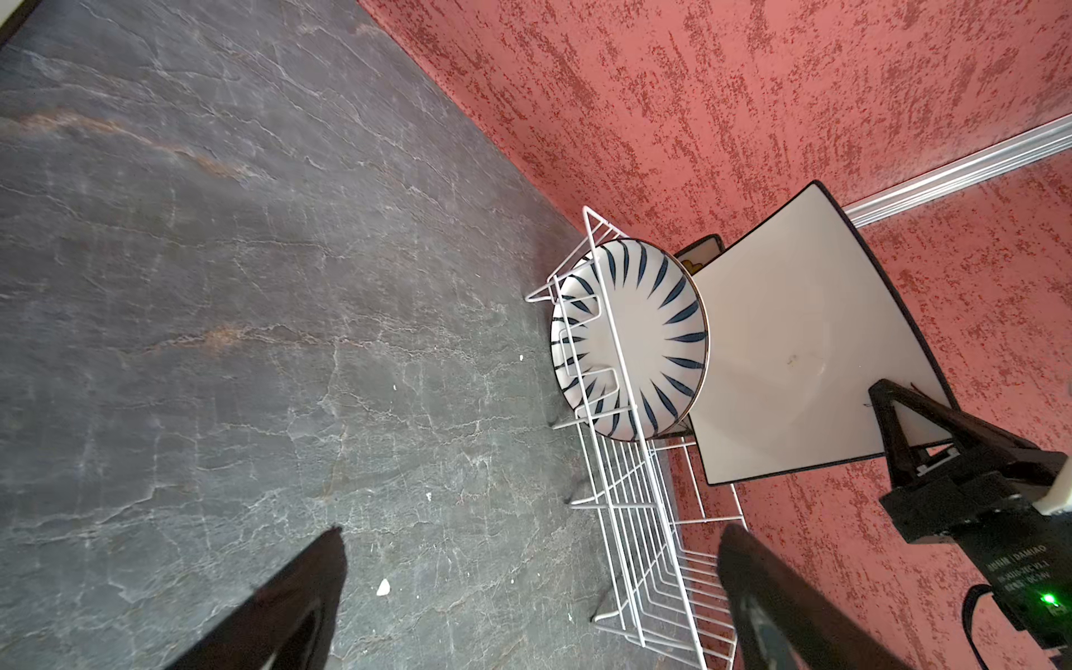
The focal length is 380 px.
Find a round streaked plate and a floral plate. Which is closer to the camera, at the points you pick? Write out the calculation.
Round streaked plate: pixel (638, 336), depth ≈ 39.3 cm
Floral plate: pixel (698, 255), depth ≈ 47.0 cm
Compare the depths: 39.3 < 47.0
Closer to the camera: round streaked plate
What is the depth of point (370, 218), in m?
0.311
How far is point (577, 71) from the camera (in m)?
0.463
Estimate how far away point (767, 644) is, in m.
0.079
